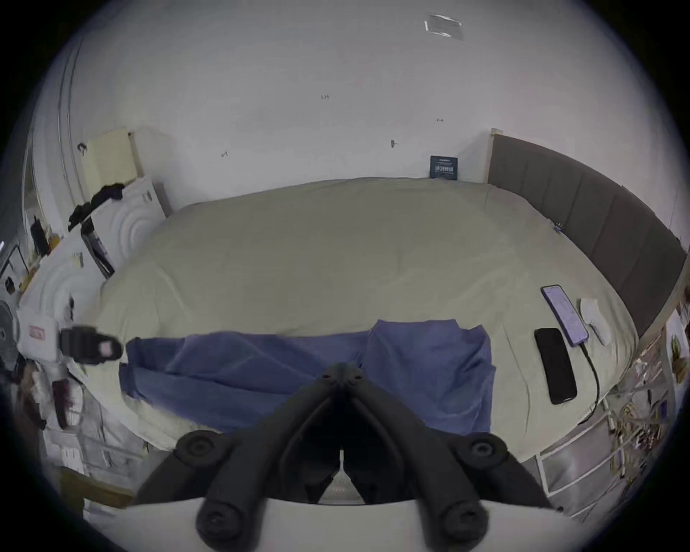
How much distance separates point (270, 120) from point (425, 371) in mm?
1239

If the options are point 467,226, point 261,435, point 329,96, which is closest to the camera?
point 261,435

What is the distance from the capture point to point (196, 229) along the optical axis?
0.715 metres

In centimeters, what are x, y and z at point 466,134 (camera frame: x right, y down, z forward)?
(68.7, -80.2, 83.9)

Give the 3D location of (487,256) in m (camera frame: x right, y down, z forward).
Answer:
(0.350, -0.049, 0.422)

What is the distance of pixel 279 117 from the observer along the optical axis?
83.1 cm

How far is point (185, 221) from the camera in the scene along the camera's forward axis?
81.7 centimetres

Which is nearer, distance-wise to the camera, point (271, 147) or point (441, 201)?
point (441, 201)

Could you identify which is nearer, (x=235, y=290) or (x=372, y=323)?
(x=372, y=323)

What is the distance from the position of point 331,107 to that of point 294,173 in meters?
0.425

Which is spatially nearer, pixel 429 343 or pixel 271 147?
pixel 429 343

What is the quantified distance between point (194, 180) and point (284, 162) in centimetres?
66.0

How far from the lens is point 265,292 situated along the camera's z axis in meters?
0.399

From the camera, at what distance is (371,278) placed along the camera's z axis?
406mm

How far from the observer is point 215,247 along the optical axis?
1.857 ft

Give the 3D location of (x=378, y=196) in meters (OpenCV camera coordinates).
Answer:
(0.132, -0.314, 0.752)

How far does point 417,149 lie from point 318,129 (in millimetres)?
542

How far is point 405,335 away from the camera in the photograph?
0.251m

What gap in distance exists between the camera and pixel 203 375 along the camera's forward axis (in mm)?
237

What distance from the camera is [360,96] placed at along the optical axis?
0.764m

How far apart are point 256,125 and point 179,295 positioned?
980mm

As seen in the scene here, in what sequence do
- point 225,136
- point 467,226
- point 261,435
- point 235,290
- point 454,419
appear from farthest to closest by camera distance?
point 225,136 > point 467,226 > point 235,290 > point 454,419 > point 261,435

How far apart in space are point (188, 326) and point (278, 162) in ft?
3.270
